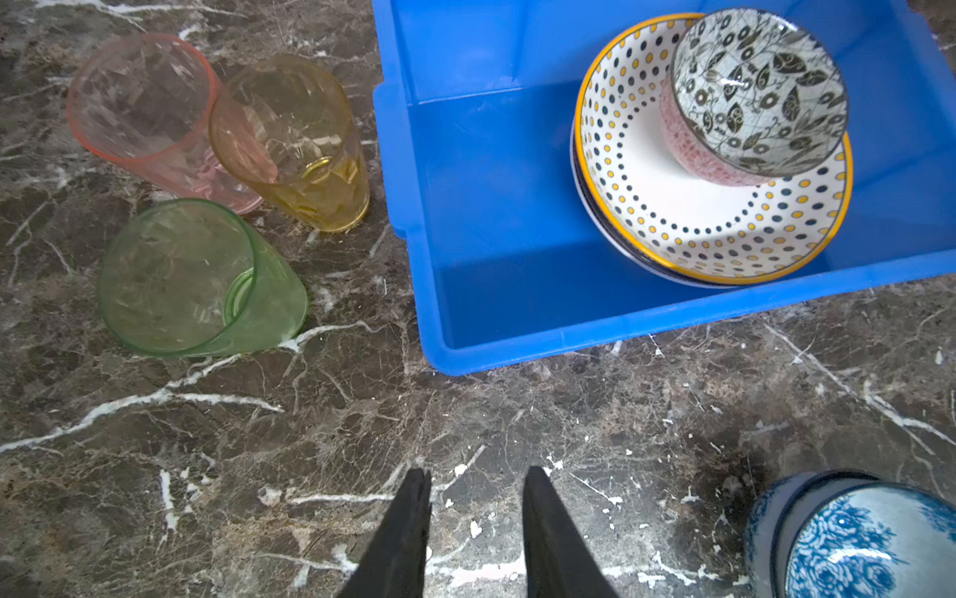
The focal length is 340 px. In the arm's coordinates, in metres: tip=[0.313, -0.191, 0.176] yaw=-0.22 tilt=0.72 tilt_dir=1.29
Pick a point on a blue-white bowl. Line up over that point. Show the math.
Blue-white bowl: at (853, 543)
Spot straight below the gripper: (458, 429)
Offset right in the picture ≈ 0.264 m
Offset up in the picture ≈ -0.069 m
Picture right, in the arm's axes = (cos(yaw), sin(yaw)) = (cos(-0.22), sin(-0.22)) = (0.976, -0.218)
Picture up, in the arm's axes = (-sin(yaw), cos(yaw)) = (0.218, 0.976)
Move = offset right × picture right + offset up × picture up = 0.264 × (0.976, -0.218) + (-0.069) × (0.218, 0.976) = (0.243, -0.125) m
New position = tip + move = (0.313, -0.191) + (0.243, -0.125) = (0.556, -0.316) m
Distance to move = √(0.243² + (-0.125)²) = 0.273 m
Lined up before moving (within 0.02 m)? 0.273 ≥ 0.02, so no
